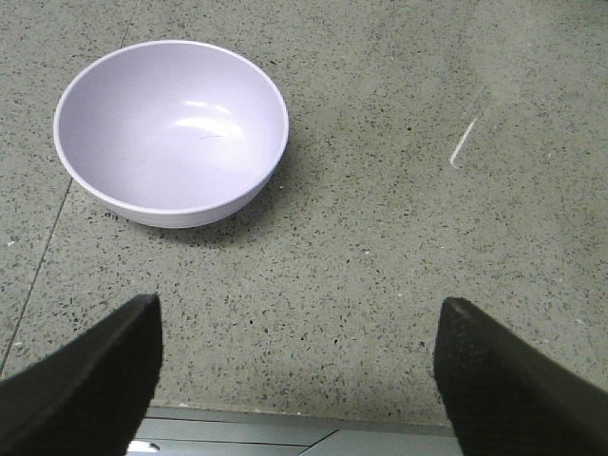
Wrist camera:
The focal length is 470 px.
For this image, is the bowl located at x=172, y=128 less than 0.55 metres away from the camera?
Answer:
yes
For this image, is the point at x=241, y=409 less than 0.61 metres away from the camera?
Answer:
yes
For this image, is the point at x=528, y=68 less than 0.9 metres away from the camera?
Answer:
yes
For this image, is the point at x=478, y=62 less than 0.22 metres away from the camera?
Answer:
no
For this image, is the point at x=303, y=47 less than 0.17 metres away from the camera?
Answer:
no
For this image, is the point at x=564, y=37 less than 0.3 metres away from the camera?
Answer:
no
How far does the point at x=156, y=269 lie from the point of view of this shot? No need to be exact.
Answer:
0.29 metres
